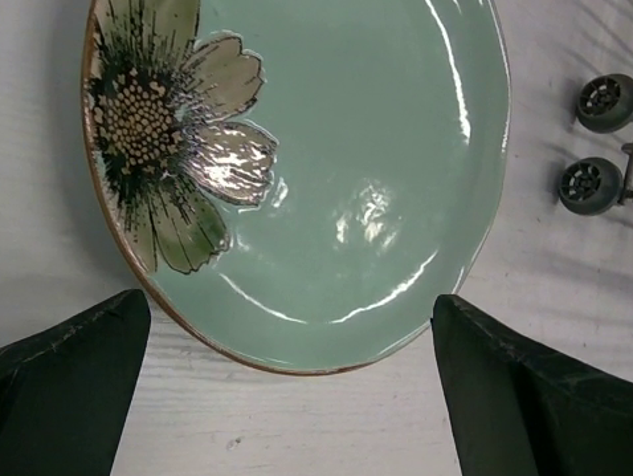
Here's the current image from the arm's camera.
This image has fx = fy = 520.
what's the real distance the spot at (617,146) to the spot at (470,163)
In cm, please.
16
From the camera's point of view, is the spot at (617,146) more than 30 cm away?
Yes.
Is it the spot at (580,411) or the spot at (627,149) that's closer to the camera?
spot at (580,411)
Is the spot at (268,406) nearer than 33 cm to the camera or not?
Yes.
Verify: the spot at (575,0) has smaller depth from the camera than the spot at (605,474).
No.
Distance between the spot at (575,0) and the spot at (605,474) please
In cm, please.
33
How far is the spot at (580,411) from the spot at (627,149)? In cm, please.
29
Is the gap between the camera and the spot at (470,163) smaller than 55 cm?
Yes.
